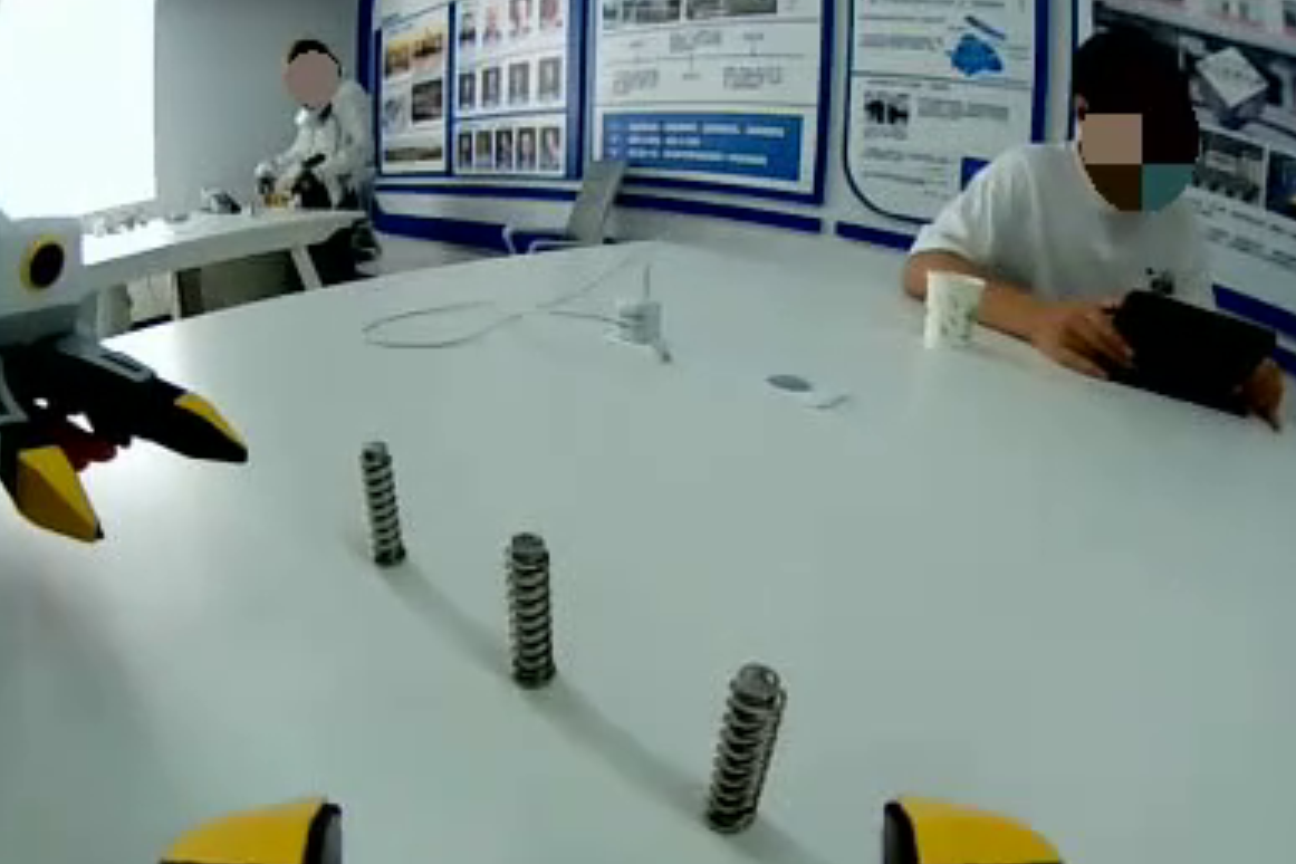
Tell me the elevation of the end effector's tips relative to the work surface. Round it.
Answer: 7 centimeters.
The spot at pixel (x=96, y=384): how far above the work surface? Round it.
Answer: 10 centimeters.
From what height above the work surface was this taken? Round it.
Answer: 18 centimeters.
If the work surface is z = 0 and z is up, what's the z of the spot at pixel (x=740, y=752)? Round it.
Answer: 4 centimeters.
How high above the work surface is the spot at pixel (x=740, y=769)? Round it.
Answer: 3 centimeters.
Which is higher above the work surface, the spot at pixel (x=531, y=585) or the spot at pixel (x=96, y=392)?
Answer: The spot at pixel (x=96, y=392).
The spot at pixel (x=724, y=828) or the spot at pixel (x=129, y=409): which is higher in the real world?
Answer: The spot at pixel (x=129, y=409).
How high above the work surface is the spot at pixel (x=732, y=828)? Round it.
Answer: 0 centimeters.
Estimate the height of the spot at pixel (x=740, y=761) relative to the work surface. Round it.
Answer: 3 centimeters.
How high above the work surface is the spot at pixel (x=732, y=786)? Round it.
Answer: 2 centimeters.
